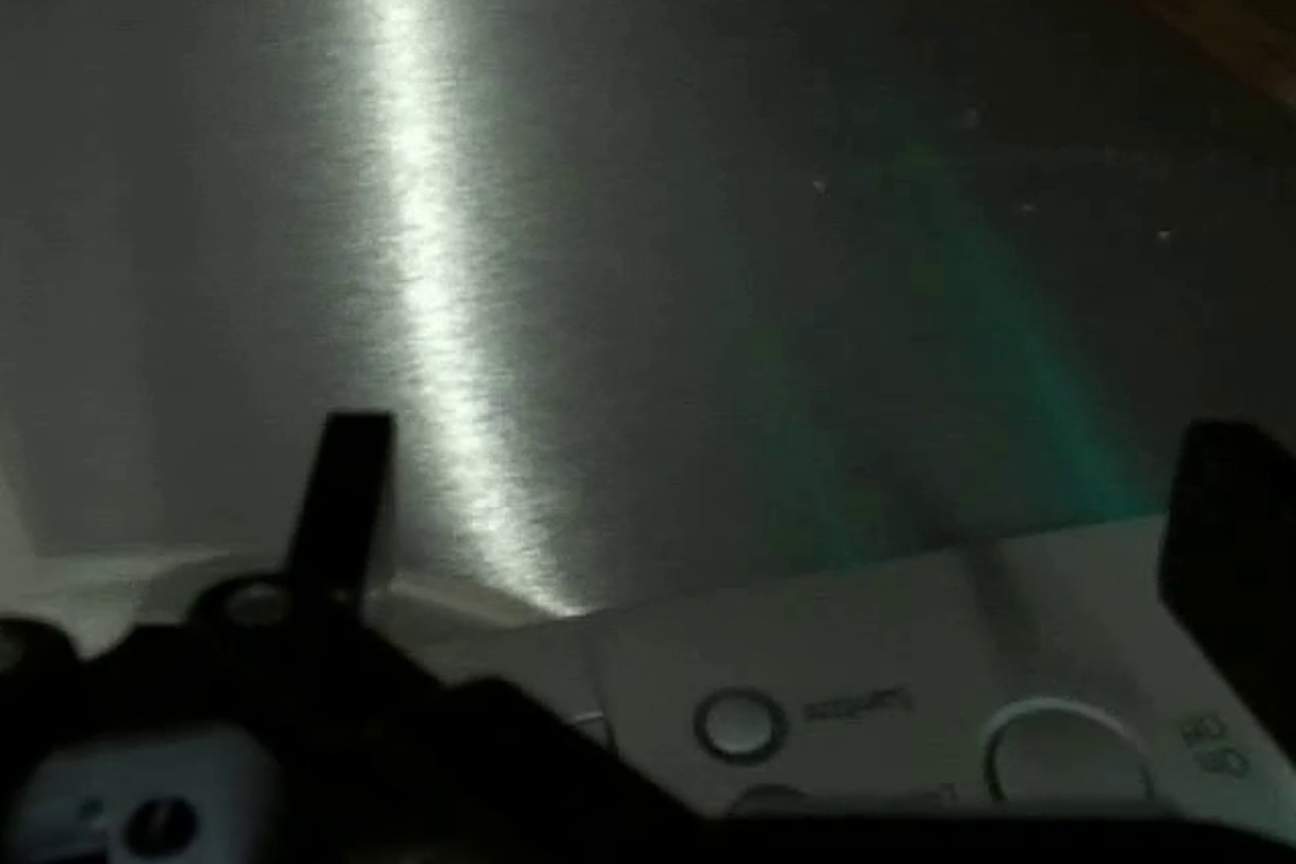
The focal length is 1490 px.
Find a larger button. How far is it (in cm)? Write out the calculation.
Position in the image: (1061, 755)
Endpoints: (984, 753), (1142, 759)
Apparent size = sqrt((1142 - 984)**2 + (759 - 753)**2) = 158 px
Actual size ~ 2.1 cm
Depth = focal length * actual size / apparent size = 1490 * 2.1 / 158 = 19.8 cm
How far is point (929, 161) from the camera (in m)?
0.363
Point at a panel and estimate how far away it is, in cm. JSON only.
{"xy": [893, 639], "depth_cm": 22.1}
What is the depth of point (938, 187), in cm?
35.2
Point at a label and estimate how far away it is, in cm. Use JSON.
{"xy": [1215, 745], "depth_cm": 20.4}
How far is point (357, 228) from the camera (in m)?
0.373
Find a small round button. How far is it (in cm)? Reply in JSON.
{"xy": [739, 727], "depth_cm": 21.1}
